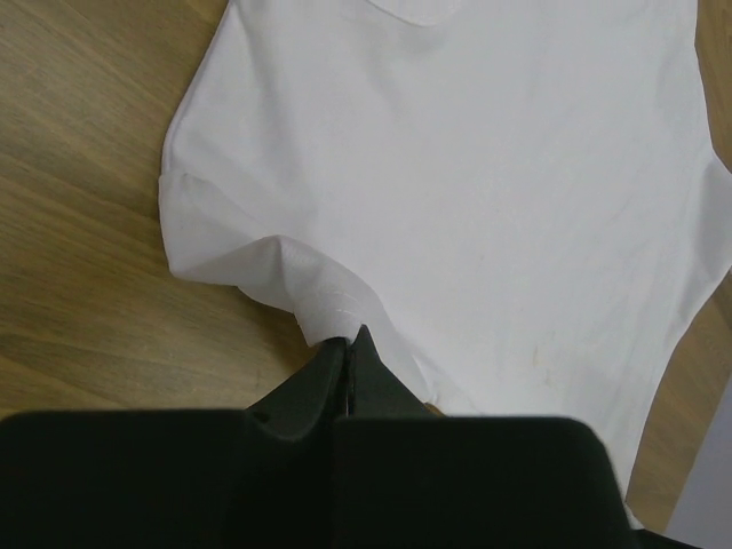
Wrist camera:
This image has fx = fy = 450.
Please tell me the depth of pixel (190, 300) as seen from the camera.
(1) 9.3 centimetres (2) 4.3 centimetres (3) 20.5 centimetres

3

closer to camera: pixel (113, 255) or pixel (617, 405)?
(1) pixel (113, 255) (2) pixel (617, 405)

1

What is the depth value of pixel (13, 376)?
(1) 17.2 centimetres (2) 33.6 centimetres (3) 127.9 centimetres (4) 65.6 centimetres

1

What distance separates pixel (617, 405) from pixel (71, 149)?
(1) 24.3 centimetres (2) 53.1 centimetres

2

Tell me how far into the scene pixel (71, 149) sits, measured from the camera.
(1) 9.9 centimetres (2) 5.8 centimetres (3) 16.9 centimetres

3

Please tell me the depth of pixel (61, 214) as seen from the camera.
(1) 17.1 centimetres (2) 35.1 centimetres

1

